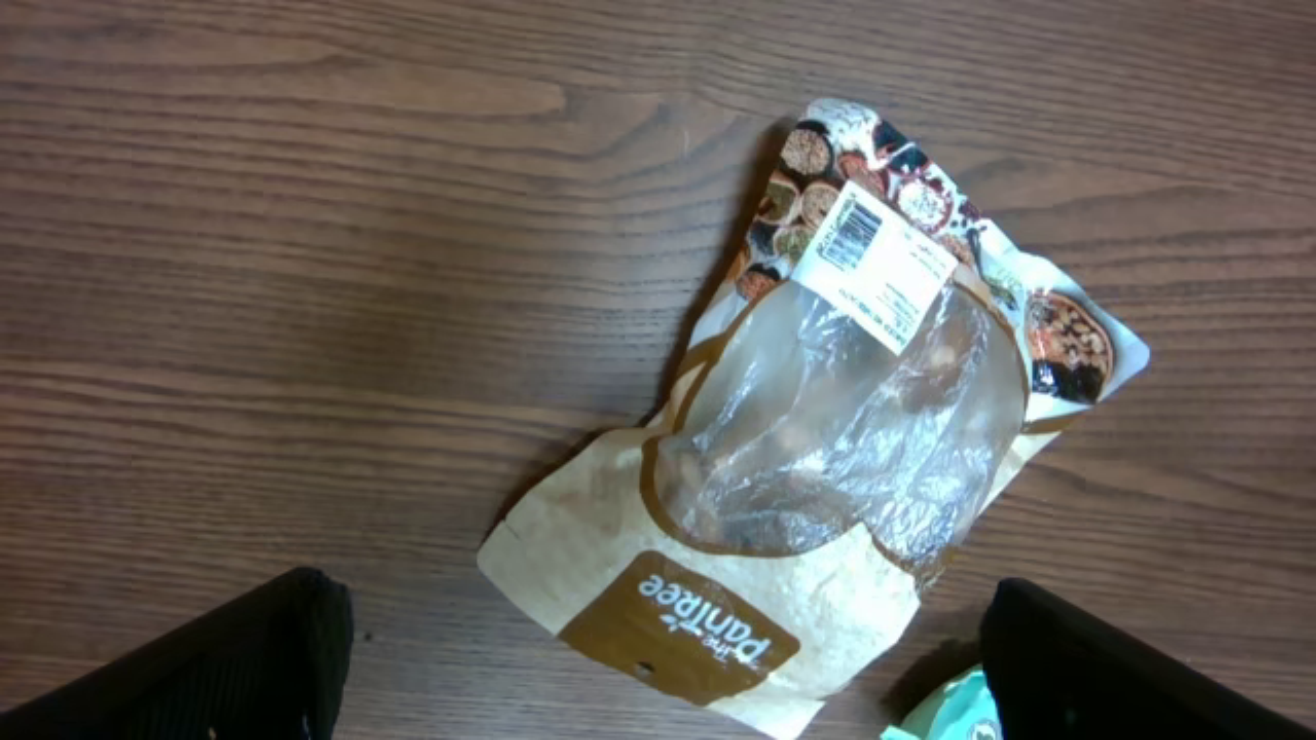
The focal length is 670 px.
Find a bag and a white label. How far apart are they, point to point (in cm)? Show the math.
Bag: at (724, 551), depth ≈ 22.1 cm
White label: at (874, 266), depth ≈ 21.6 cm
Difference across the image ≈ 10.5 cm
Depth difference = 22.1 - 21.6 = 0.5 cm
Total distance = sqrt(difference across the image^2 + depth difference^2) = sqrt(10.5^2 + 0.5^2) = 10.5 cm
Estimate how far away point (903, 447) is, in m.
0.223
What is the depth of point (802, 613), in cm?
22.6
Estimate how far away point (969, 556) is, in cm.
28.4
